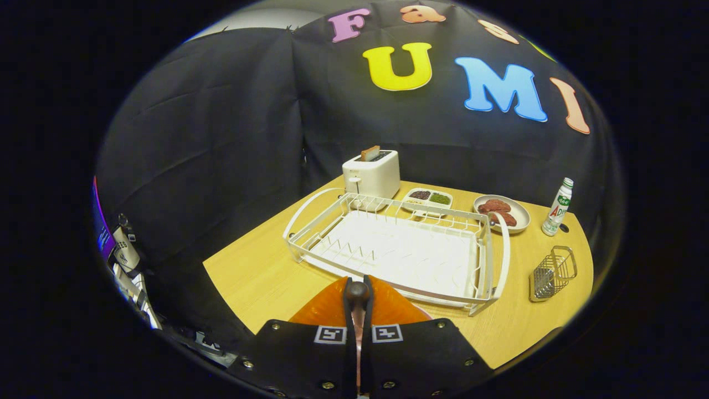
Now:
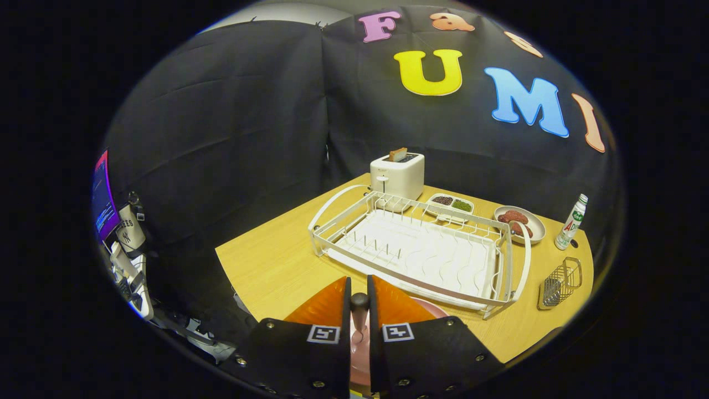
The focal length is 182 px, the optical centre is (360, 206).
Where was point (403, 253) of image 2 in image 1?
[378, 254]
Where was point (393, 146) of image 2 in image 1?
[367, 145]
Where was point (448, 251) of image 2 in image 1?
[426, 248]
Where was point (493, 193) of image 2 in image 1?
[473, 183]
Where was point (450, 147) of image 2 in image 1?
[424, 141]
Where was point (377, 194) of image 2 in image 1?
[351, 195]
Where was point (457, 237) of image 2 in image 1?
[434, 232]
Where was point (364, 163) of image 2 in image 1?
[339, 164]
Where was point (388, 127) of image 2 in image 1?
[360, 125]
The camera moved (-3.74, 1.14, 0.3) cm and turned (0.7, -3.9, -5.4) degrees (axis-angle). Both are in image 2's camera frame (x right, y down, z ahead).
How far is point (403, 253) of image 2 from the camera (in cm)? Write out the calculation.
In image 1: (378, 254)
Lens distortion: too large to triangulate
Depth ≈ 38.7 cm
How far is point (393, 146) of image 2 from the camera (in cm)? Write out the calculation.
In image 1: (367, 145)
Lens distortion: too large to triangulate
Depth ≈ 82.4 cm
